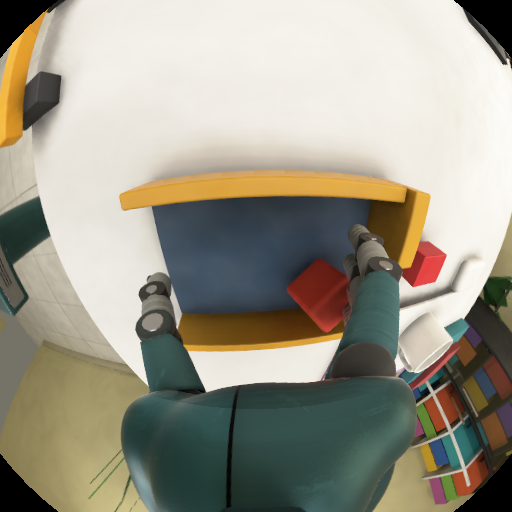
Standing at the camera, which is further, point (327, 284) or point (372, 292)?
point (327, 284)

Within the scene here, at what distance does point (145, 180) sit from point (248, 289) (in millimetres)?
144

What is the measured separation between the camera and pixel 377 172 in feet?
0.485

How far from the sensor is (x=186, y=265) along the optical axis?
17.8 cm

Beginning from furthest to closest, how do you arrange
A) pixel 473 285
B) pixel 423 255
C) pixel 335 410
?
pixel 473 285, pixel 423 255, pixel 335 410

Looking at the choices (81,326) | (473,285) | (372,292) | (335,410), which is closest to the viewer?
(335,410)

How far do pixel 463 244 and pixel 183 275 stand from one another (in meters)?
0.435

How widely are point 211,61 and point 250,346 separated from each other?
0.837 ft

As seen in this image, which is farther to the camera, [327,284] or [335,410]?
[327,284]

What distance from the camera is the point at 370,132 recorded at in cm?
12.9

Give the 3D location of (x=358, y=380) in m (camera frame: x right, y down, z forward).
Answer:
(0.022, 0.027, 0.032)

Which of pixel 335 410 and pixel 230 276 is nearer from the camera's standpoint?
pixel 335 410

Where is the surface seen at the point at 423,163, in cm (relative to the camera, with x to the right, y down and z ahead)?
(18.4, -10.1, 14.0)

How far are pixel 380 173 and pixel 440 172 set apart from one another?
10.6cm

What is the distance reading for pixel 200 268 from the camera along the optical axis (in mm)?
181

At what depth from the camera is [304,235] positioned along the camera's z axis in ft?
0.561

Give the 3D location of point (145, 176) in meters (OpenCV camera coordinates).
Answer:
(-0.094, -0.068, 0.138)

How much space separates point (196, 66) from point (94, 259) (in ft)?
0.726

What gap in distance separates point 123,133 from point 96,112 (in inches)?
1.74

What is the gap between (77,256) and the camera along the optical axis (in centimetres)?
16.8

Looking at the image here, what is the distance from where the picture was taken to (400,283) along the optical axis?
22.1 cm

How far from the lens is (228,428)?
0.023 metres

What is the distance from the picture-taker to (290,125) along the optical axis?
0.128 metres
